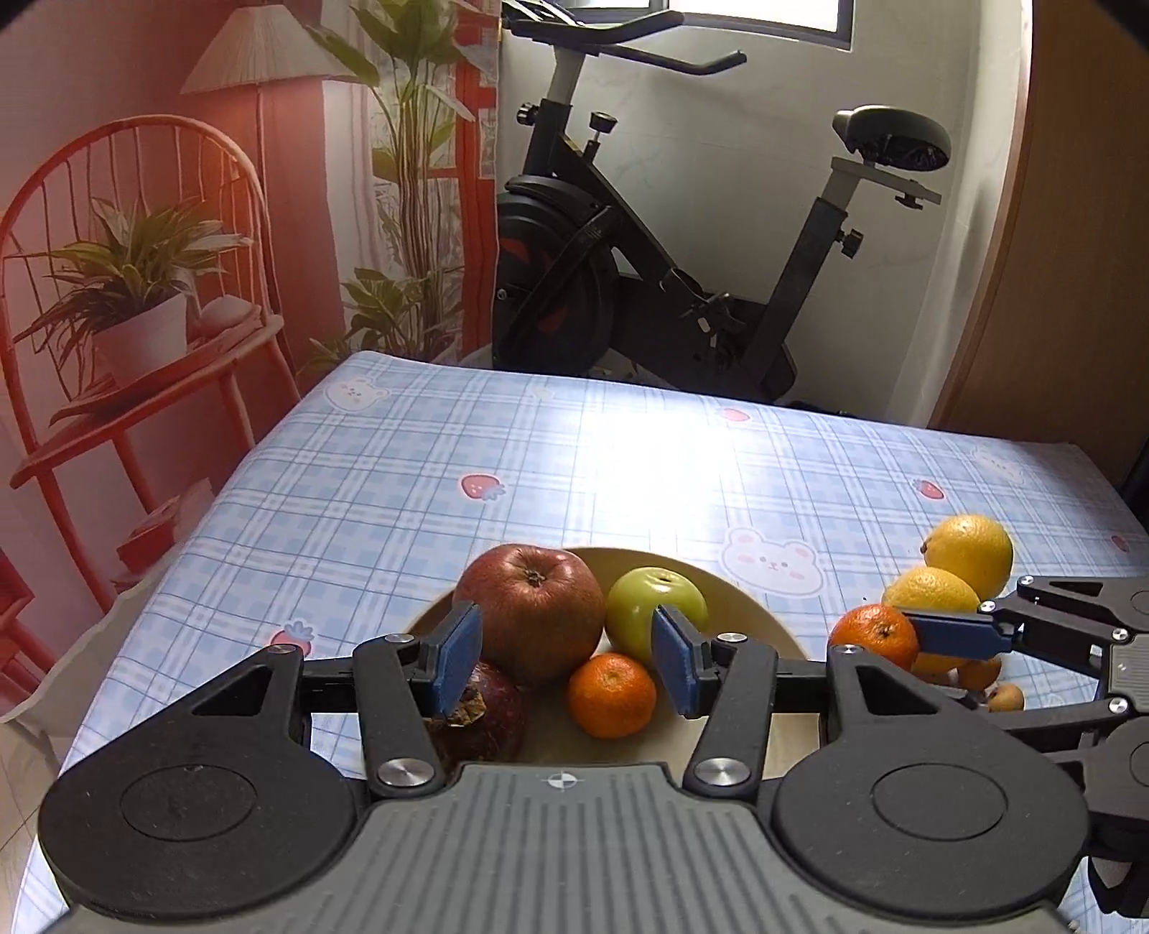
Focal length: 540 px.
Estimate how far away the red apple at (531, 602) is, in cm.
22.4
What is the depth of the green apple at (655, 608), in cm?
24.1
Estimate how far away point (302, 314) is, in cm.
73.1
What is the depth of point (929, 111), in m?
0.727
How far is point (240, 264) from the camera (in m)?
0.600
